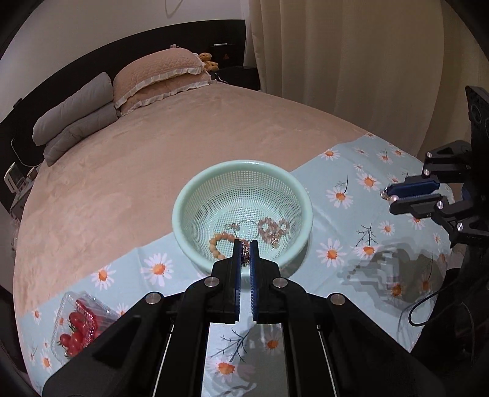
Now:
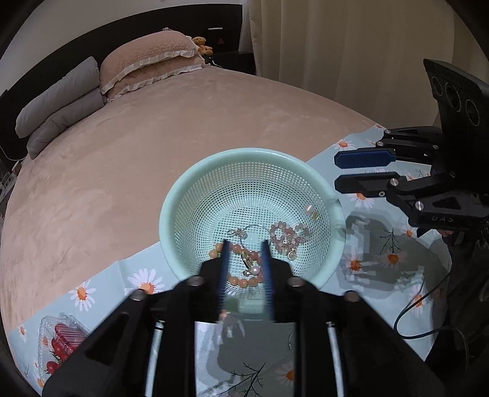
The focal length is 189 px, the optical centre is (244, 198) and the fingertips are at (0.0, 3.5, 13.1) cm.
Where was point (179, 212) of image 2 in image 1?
[186, 210]
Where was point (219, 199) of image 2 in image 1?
[219, 201]
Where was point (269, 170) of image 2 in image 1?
[260, 177]
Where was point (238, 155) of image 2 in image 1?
[236, 165]
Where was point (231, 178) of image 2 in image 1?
[229, 184]
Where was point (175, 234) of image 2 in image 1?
[184, 227]
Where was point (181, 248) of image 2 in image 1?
[189, 237]
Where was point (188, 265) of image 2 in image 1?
[195, 249]
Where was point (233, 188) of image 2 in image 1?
[230, 192]
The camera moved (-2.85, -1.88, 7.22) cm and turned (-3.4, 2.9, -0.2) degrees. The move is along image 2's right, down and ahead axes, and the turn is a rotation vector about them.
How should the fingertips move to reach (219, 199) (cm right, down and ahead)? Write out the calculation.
In image 1: (219, 201)
Lens distortion: small
Without the rotation = (219, 201) rotated by (3.4, -2.9, 0.2) degrees = (209, 190)
Disparity in x = 209 - 219 = -10 px
Pixels from centre = 209 - 244 = -35 px
Depth = (focal length × move right - pixels from centre × move ahead) / disparity = (189 × (-2.85) - (-35) × 7.22) / (-10) = (-538.65 - (-252.7)) / (-10) = -285.95 / (-10) = 28.6 cm
Right of the camera = (x - centre x) × depth / focal length = (219 - 244) × 28.6 / 189 = -3.8 cm
Down from the camera = (y - centre y) × depth / focal length = (199 - 198) × 28.6 / 189 = 0.2 cm
Offset = (right, down, depth) - fingertips = (-3.8, 0.2, 28.6) - (0.0, 3.5, 13.1) = (-3.8, -3.3, 15.5) cm
Between the fingers? no
